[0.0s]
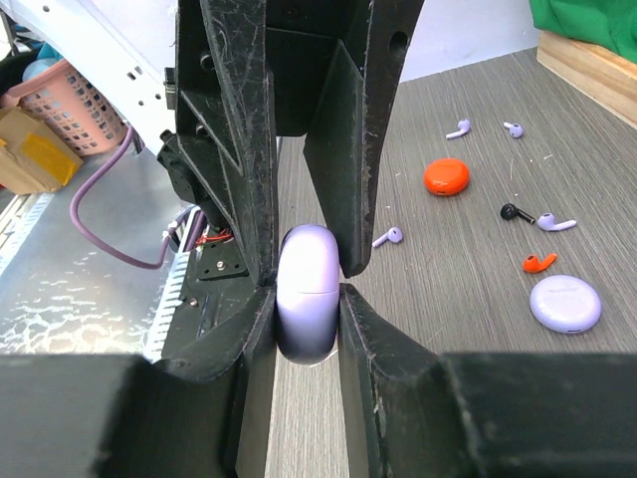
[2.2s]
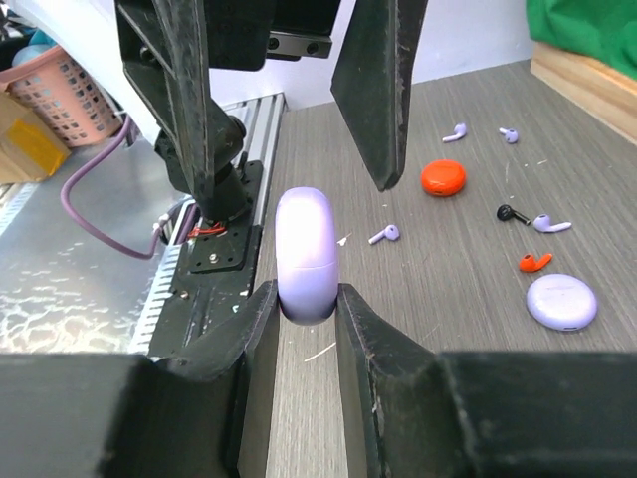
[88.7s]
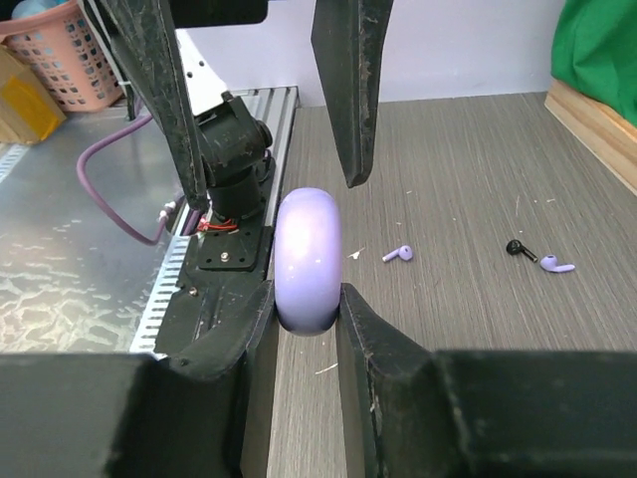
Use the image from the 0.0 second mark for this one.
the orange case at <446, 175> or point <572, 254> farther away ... the orange case at <446, 175>
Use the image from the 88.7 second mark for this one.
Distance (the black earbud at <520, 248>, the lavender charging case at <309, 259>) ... 377 millimetres
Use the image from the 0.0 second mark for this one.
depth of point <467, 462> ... 31 millimetres
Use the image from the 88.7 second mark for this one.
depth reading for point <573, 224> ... 436 millimetres
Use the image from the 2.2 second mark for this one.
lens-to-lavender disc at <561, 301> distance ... 307 millimetres
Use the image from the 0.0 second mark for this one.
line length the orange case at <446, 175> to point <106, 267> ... 467 millimetres
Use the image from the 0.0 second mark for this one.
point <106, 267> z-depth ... 547 millimetres
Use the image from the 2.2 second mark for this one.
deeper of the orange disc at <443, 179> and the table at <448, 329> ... the orange disc
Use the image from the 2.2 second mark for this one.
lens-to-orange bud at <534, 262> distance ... 349 millimetres
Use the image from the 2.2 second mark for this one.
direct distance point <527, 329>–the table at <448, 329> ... 62 millimetres
